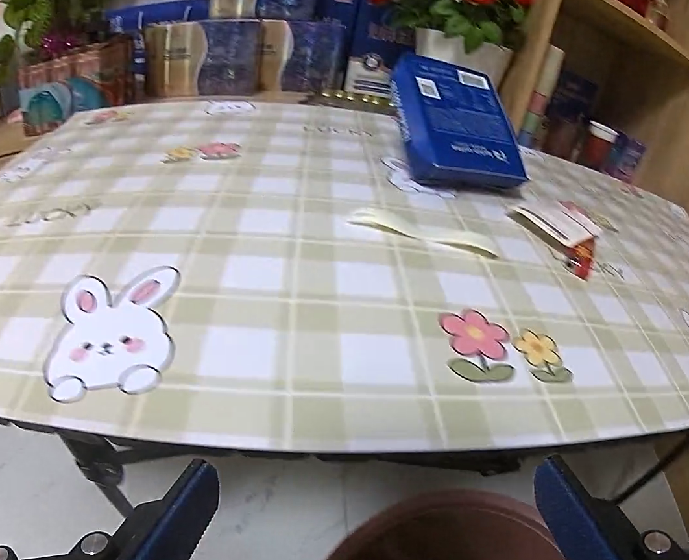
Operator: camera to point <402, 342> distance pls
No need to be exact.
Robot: Maybe 20 cm.
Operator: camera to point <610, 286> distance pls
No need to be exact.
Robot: Maybe 29 cm.
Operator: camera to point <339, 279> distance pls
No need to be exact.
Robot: Maybe 24 cm.
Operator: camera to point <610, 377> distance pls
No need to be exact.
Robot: Maybe 20 cm.
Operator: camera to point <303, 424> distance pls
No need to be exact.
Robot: Maybe 15 cm.
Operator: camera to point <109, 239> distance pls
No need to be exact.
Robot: Maybe 24 cm.
